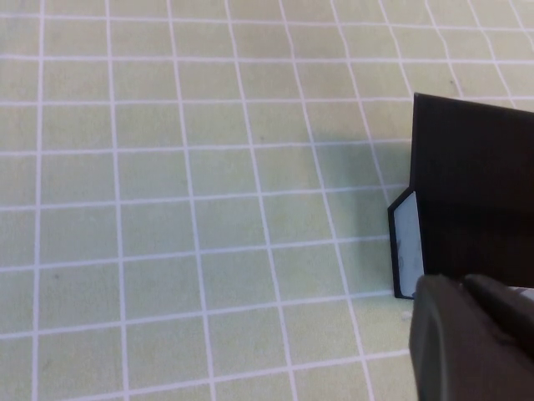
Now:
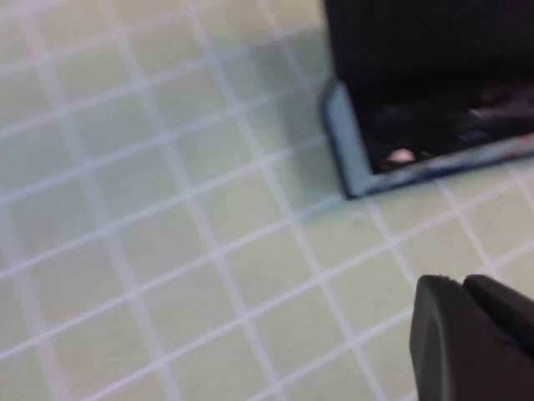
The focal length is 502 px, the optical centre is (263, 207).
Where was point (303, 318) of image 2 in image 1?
[337, 389]
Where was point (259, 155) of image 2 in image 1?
[331, 234]
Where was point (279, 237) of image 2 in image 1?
[333, 310]
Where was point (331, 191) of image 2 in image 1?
[385, 285]
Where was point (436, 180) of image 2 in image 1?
hidden
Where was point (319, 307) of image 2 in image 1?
[354, 384]
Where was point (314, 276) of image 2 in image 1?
[356, 354]
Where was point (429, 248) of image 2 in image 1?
hidden
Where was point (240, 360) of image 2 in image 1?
out of view
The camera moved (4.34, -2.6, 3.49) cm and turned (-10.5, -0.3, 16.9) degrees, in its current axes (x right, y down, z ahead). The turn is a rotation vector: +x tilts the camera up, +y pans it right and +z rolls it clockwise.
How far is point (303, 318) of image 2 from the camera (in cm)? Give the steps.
Same point in image 1: (337, 389)
Lens distortion: small
With the camera's turn undone = (337, 389) rotated by (10.5, 0.3, -16.9) degrees = (371, 264)
Shift in x = 371 - 303 = 68 px
Pixels from centre = 371 - 263 = 108 px
Depth = (focal length × move right - pixels from centre × move ahead) / shift = (502 × 4.34 - 108 × 3.49) / 68 = (2178.68 - 376.92) / 68 = 1801.76 / 68 = 26.5 cm
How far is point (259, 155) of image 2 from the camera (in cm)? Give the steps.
Same point in image 1: (331, 234)
Lens distortion: small
With the camera's turn undone = (331, 234) rotated by (10.5, 0.3, -16.9) degrees = (326, 121)
Shift in x = 326 - 259 = 67 px
Pixels from centre = 326 - 263 = 63 px
Depth = (focal length × move right - pixels from centre × move ahead) / shift = (502 × 4.34 - 63 × 3.49) / 67 = (2178.68 - 219.87) / 67 = 1958.81 / 67 = 29.2 cm
